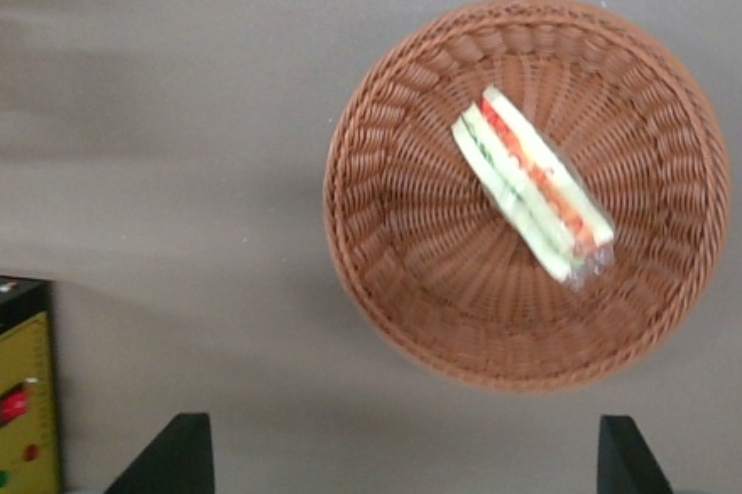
The round brown wicker basket at column 403, row 291 is smaller than the sandwich in real life: true or false?
A) false B) true

A) false

Two boxes are each made to snugly fit one item, the sandwich or the round brown wicker basket at column 403, row 291. Which box is made for the round brown wicker basket at column 403, row 291, the smaller box or the bigger box?
A) the smaller box B) the bigger box

B) the bigger box

Suppose the planner mirrors the frame horizontally. Which side, right or left, holds the sandwich?
A) left B) right

A) left

If you covered the half of the photo that doesn't show the sandwich, which half would stay visible, right or left?
A) right B) left

A) right

